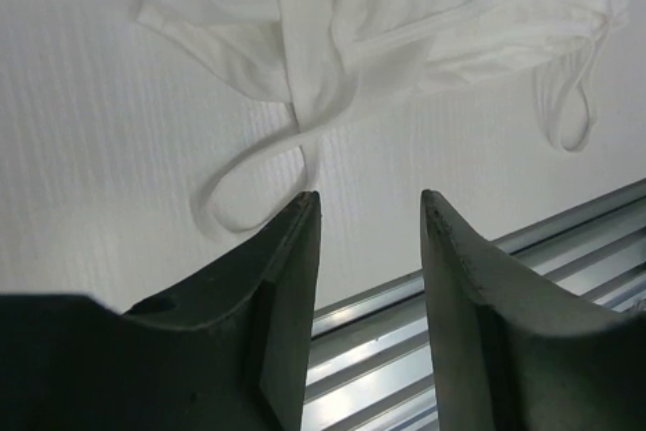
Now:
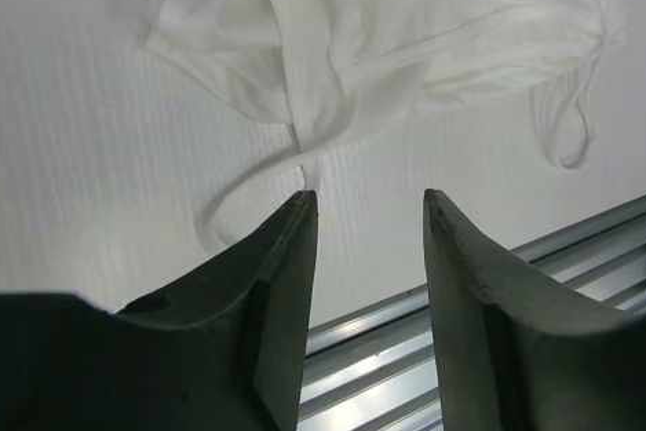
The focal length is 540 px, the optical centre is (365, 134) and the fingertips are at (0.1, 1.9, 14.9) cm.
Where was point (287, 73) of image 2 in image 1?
[286, 49]
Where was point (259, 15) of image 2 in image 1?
out of view
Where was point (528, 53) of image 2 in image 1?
[532, 32]
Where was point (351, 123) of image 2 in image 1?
[352, 102]
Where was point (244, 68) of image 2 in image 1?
[242, 42]
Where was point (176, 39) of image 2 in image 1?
[171, 10]
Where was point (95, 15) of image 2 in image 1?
out of view
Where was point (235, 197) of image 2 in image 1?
[232, 177]
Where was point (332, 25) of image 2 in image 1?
out of view
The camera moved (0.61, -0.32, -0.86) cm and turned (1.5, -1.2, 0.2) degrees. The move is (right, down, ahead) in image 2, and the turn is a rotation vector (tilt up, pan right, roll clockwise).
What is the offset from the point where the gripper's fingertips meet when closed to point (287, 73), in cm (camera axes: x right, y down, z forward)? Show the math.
Same point in image 1: (286, 49)
Lens distortion: small
Without the rotation = (286, 49) rotated by (-1.5, 1.2, -0.2) degrees = (298, 64)
Parallax in x = 298 - 287 = 11 px
Pixels from centre = 298 - 365 = -67 px
Depth = (focal length * move right - pixels from centre * move ahead) / parallax = (540 * 0.61 - (-67) * (-0.86)) / 11 = (329.4 - 57.62) / 11 = 271.78 / 11 = 24.7 cm
Right of the camera = (x - centre x) * depth / focal length = (287 - 365) * 24.7 / 540 = -3.6 cm
Down from the camera = (y - centre y) * depth / focal length = (73 - 134) * 24.7 / 540 = -2.8 cm
From the fingertips = (right, down, depth) - fingertips = (-3.6, -2.8, 24.7) - (0.1, 1.9, 14.9) = (-3.7, -4.7, 9.8) cm
Is that point where the fingertips would close? no
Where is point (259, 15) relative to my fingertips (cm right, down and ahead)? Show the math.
Same point in image 1: out of view, so can't triangulate
Estimated depth: about 23.2 cm
Right of the camera = (x - centre x) * depth / focal length = (259 - 365) * 23.2 / 540 = -4.6 cm
Down from the camera = (y - centre y) * depth / focal length = (15 - 134) * 23.2 / 540 = -5.1 cm
From the fingertips = (right, down, depth) - fingertips = (-4.6, -5.1, 23.2) - (0.1, 1.9, 14.9) = (-4.7, -7.0, 8.3) cm
Is that point where the fingertips would close? no
